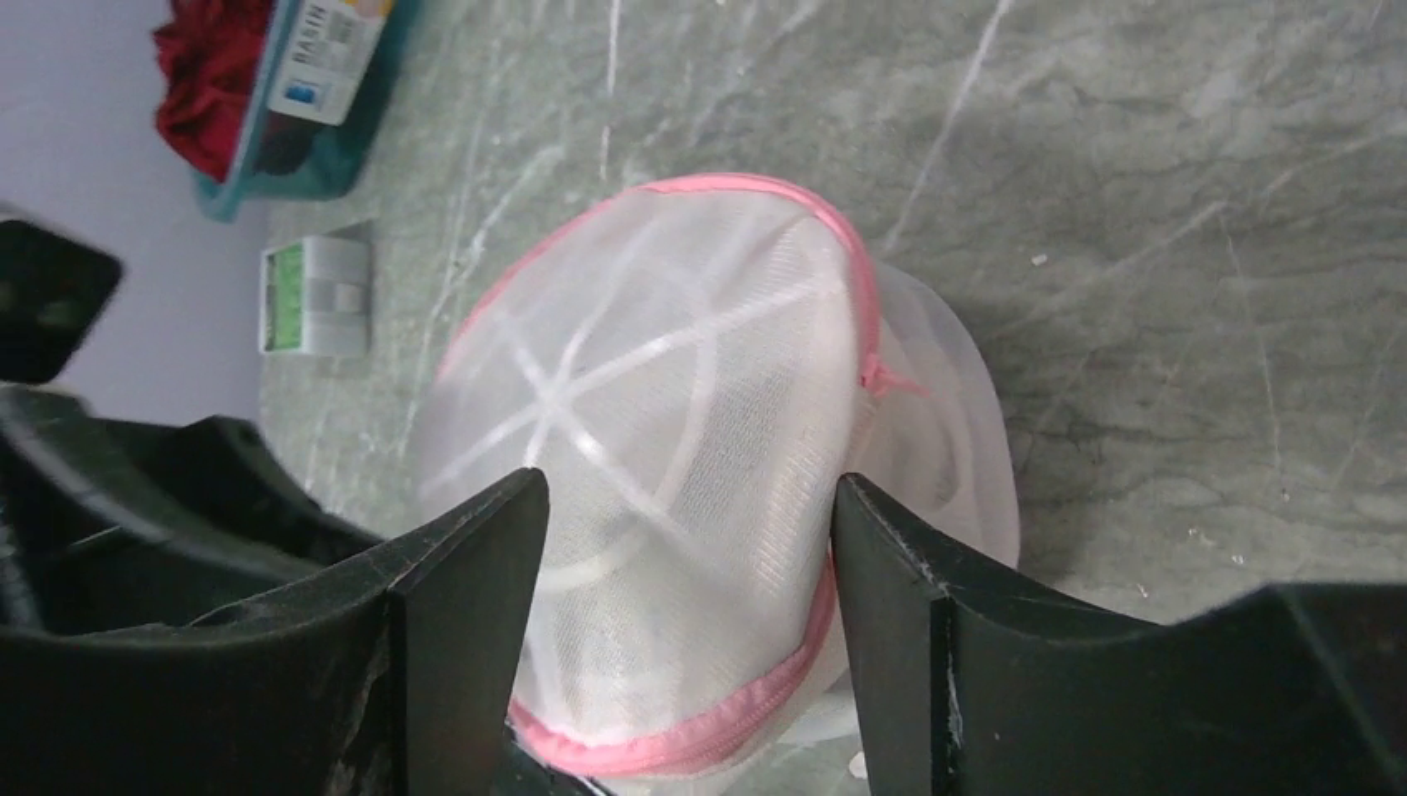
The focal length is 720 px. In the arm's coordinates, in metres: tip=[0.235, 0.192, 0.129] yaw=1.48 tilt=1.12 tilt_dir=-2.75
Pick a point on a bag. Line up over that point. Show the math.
Bag: pixel (696, 364)
Where the gripper would land: (693, 484)
Error right in the image: about -0.005 m
Error up in the image: about 0.027 m
Image right, in the arm's axes = (cos(yaw), sin(yaw)) = (cos(1.48), sin(1.48)) = (0.091, 0.996)
Image up, in the arm's axes = (-sin(yaw), cos(yaw)) = (-0.996, 0.091)
Move = error right * image right + error up * image up = -0.005 * (0.091, 0.996) + 0.027 * (-0.996, 0.091) = (-0.027, -0.003) m
Goal = tip + move = (0.235, 0.192) + (-0.027, -0.003) = (0.208, 0.189) m
Distance to move = sqrt((-0.027)^2 + (-0.003)^2) = 0.027 m
Lined up before moving (within 0.02 m)? 0.027 >= 0.02, so no
